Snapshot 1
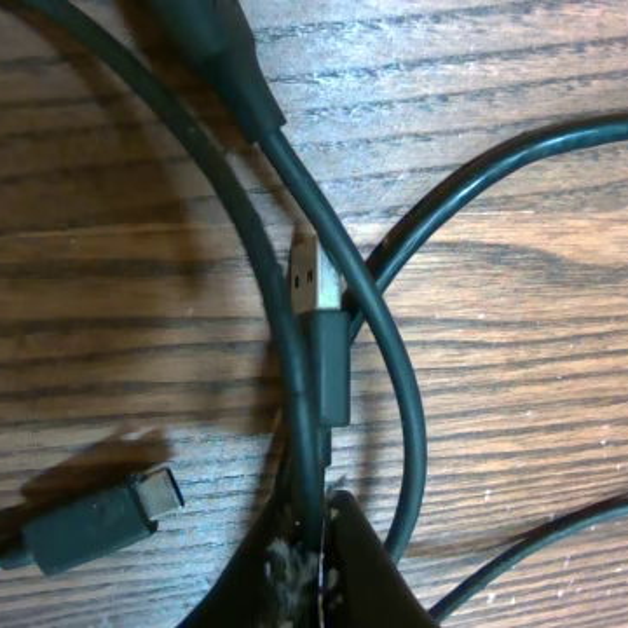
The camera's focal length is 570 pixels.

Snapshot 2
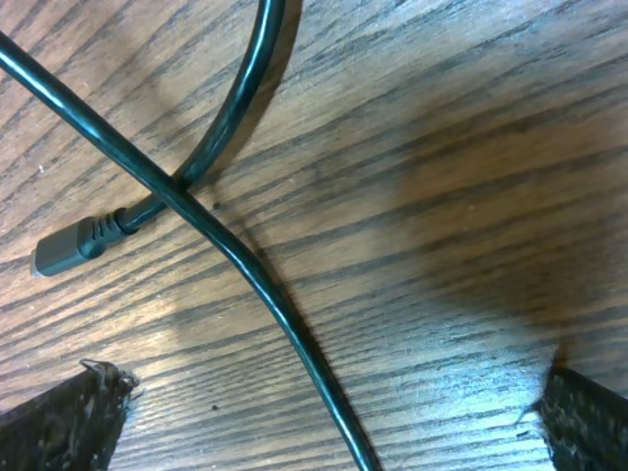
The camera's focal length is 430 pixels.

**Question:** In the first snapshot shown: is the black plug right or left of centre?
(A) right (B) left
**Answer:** B

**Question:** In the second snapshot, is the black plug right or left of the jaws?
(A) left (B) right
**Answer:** A

